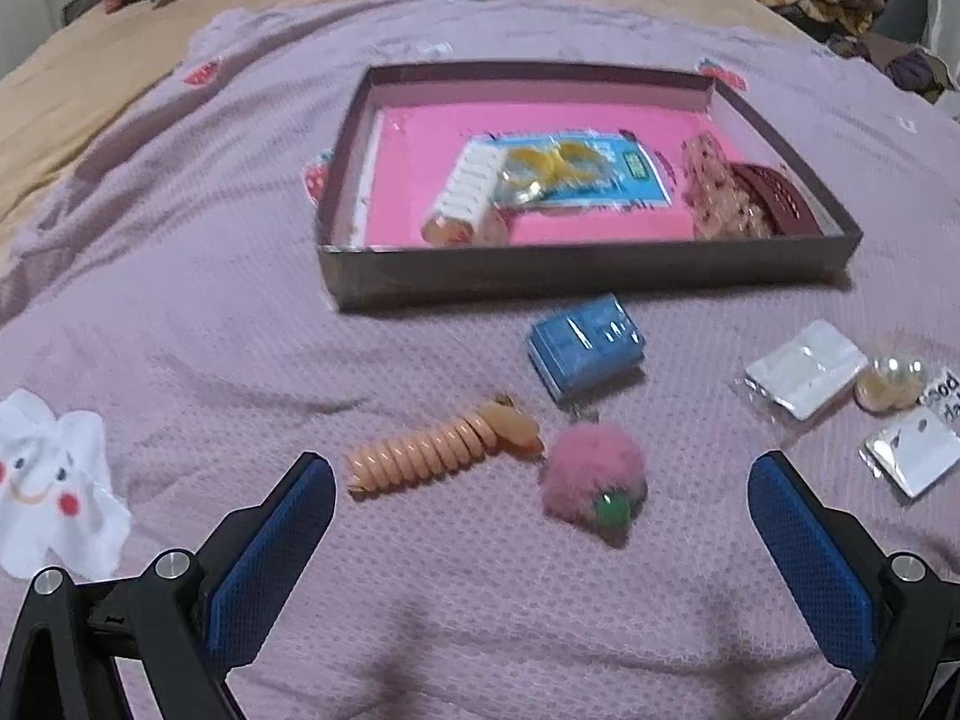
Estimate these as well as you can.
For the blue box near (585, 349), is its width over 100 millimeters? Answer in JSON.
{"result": false}
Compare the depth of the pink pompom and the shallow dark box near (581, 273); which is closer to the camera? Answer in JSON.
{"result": "pink pompom"}
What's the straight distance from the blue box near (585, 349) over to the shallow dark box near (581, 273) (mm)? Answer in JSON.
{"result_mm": 46}
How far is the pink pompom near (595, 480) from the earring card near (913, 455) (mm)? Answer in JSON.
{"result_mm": 174}
